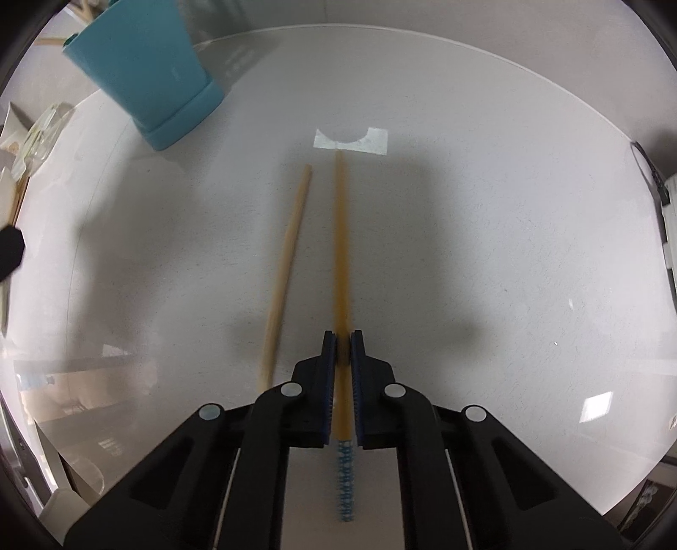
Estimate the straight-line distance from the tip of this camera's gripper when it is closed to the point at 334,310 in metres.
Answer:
0.020

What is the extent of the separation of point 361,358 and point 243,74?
247 millimetres

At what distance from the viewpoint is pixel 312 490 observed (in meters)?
0.115

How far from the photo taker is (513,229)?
0.464 feet

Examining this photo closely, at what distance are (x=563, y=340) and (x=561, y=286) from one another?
38mm

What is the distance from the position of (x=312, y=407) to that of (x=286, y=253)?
86mm

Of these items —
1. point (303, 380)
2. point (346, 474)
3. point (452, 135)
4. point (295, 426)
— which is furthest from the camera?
point (452, 135)

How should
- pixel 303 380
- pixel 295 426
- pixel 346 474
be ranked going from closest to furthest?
pixel 295 426 < pixel 303 380 < pixel 346 474

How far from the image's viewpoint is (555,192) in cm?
14.6

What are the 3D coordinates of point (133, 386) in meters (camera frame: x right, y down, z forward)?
(-0.150, 0.078, 0.126)

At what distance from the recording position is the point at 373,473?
0.118 m

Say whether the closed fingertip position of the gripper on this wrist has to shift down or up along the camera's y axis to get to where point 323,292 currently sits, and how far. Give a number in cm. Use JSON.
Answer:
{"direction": "up", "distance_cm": 2.8}

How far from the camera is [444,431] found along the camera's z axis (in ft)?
0.216

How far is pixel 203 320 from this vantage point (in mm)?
134

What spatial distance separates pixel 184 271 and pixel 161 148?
115mm

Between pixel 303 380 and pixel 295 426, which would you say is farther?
pixel 303 380

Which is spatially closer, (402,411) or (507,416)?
(402,411)

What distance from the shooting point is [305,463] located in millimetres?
119

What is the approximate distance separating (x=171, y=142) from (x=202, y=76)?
0.193 ft

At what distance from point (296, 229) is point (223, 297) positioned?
0.057 meters

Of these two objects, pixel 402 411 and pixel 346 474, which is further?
pixel 346 474

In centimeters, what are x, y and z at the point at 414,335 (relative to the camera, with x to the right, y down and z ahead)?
(3.6, 3.1, 13.2)

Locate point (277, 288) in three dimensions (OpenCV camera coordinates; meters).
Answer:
(-0.036, 0.007, 0.135)

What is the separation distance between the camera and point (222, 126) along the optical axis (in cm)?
15.8

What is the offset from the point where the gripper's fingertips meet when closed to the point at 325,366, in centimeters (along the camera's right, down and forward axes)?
(-0.9, -0.1, -3.2)

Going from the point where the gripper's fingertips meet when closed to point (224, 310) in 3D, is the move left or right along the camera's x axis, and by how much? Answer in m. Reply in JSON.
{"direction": "left", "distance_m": 0.069}

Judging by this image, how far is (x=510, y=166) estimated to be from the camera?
149 millimetres
